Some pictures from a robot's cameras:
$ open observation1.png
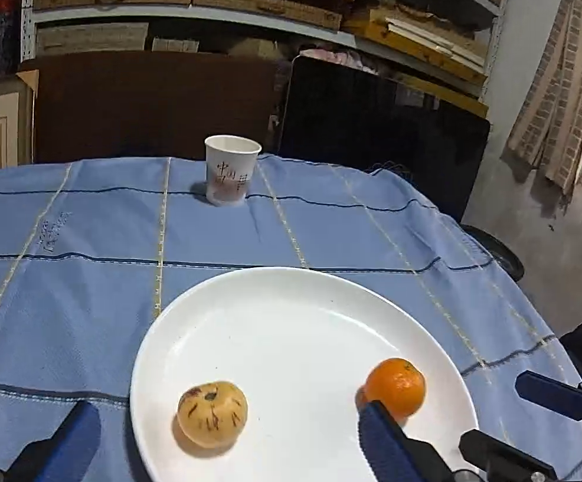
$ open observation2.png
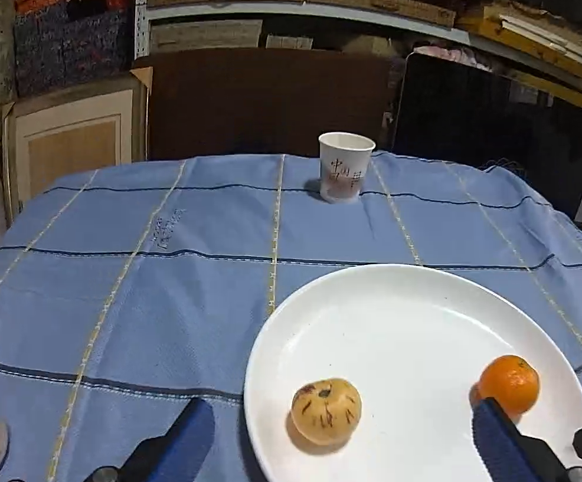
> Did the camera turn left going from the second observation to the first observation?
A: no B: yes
A
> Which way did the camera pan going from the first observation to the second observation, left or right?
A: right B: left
B
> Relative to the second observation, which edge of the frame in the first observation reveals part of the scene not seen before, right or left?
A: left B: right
B
